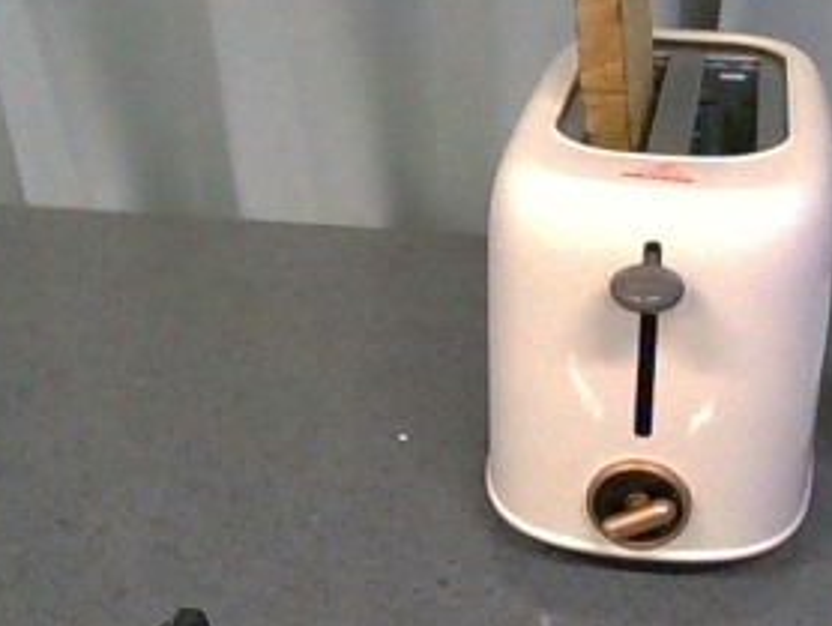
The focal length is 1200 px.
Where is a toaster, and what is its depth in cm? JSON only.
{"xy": [656, 274], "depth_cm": 38.9}
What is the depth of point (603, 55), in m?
0.45
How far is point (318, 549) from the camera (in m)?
0.49
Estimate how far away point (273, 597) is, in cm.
46.6
